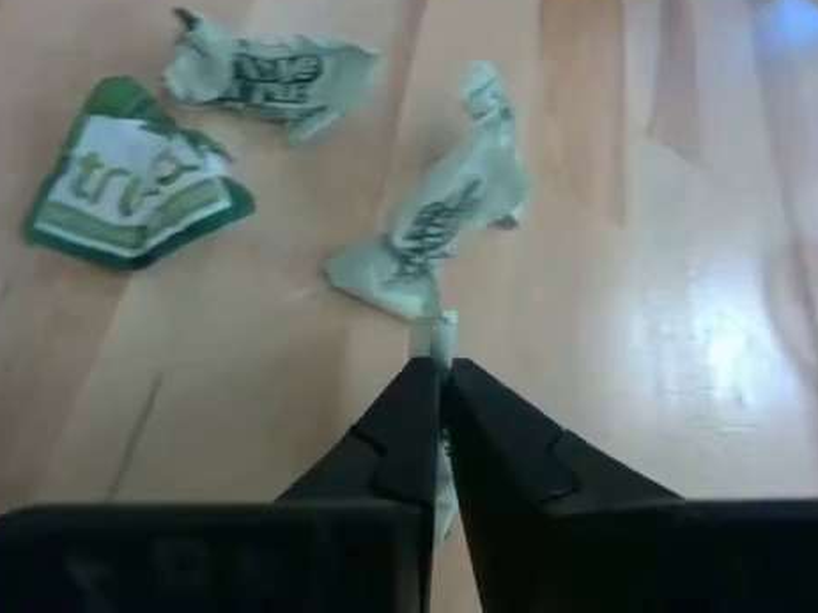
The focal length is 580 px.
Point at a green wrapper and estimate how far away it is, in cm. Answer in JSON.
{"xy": [140, 193], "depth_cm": 10.8}
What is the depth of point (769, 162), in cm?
25.8
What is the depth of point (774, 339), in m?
0.21
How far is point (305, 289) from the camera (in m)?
0.13
